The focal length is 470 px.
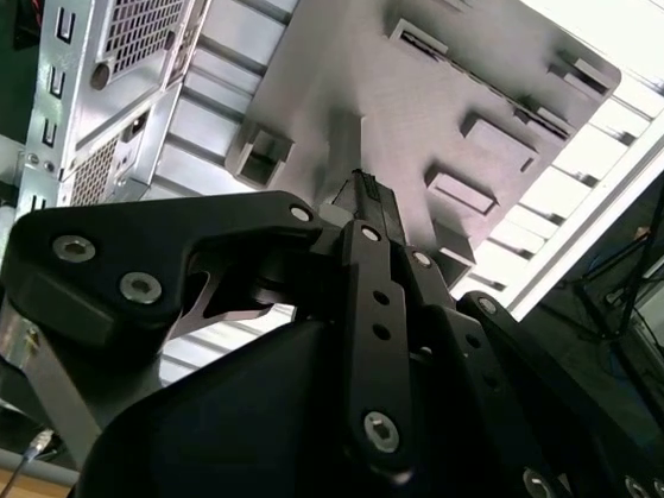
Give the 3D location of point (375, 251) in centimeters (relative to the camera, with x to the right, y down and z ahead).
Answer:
(1.1, 0.0, 11.4)

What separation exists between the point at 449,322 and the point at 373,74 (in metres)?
0.263

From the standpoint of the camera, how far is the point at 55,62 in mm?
165

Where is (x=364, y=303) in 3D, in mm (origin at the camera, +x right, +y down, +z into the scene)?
(6, 10, 91)

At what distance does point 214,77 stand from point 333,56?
8.8 cm

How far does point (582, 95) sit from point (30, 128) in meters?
0.332

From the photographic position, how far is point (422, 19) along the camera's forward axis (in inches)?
11.86

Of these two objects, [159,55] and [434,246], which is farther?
[434,246]

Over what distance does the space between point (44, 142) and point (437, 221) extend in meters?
0.285

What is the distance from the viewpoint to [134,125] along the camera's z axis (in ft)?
1.022

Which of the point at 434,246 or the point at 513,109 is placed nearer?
the point at 513,109

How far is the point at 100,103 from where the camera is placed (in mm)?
198

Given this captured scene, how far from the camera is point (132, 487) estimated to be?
2.08 inches

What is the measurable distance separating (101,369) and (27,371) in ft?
0.052

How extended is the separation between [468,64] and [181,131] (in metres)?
0.217

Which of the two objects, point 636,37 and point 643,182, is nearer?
point 636,37

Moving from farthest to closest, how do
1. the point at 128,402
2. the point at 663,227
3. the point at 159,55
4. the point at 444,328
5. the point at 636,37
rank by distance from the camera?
the point at 663,227 → the point at 636,37 → the point at 159,55 → the point at 444,328 → the point at 128,402

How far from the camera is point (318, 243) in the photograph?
120 millimetres

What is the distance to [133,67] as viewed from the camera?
0.712ft

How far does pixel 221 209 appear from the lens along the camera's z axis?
0.104 m

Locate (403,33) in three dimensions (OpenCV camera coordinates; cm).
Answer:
(4.4, -13.4, 28.6)

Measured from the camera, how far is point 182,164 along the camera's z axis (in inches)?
14.68

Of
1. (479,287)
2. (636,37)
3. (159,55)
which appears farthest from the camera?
(479,287)
